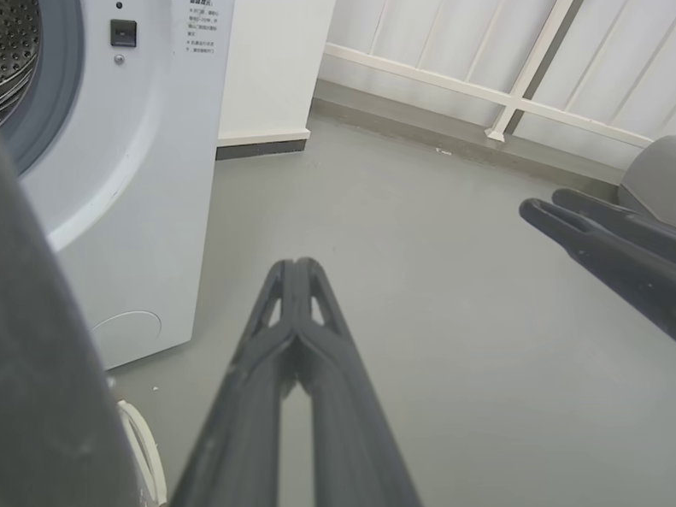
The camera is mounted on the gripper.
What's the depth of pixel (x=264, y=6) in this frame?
Approximately 984 mm.
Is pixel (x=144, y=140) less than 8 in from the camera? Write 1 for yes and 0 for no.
0
